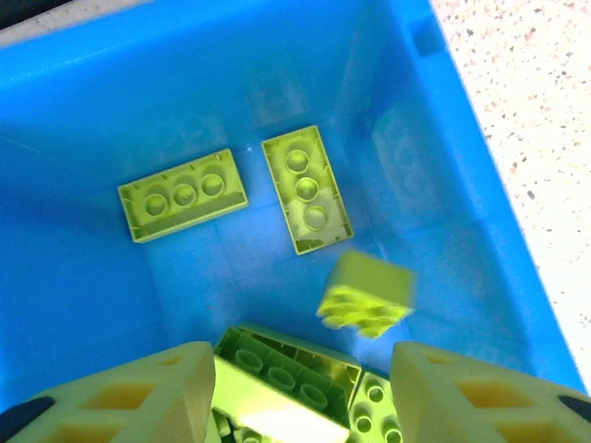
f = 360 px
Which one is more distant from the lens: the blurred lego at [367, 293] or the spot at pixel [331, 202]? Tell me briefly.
I'd go with the spot at pixel [331, 202].
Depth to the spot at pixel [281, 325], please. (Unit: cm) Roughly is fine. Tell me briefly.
20 cm.
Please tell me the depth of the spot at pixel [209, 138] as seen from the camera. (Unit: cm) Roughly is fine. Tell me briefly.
Its depth is about 17 cm.
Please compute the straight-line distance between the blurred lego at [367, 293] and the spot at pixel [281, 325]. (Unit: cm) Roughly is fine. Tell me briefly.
7 cm
